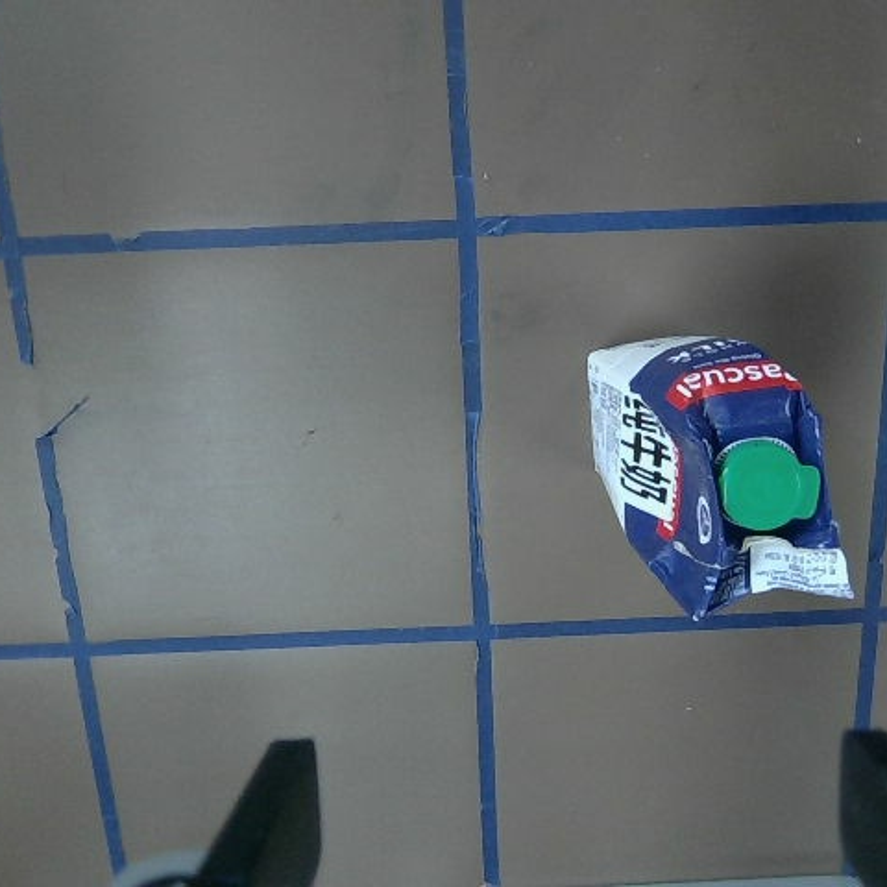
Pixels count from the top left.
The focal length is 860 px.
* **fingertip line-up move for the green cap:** 78 mm right / 26 mm up.
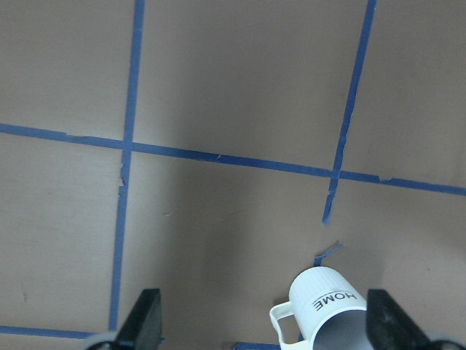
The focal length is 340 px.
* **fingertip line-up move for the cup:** 79 mm right / 94 mm down.
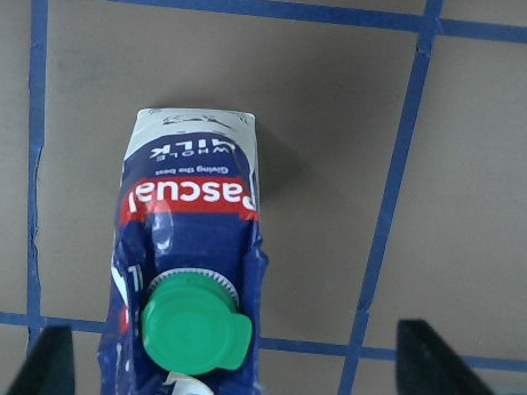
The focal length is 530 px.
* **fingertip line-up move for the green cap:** 11 mm left / 3 mm down.
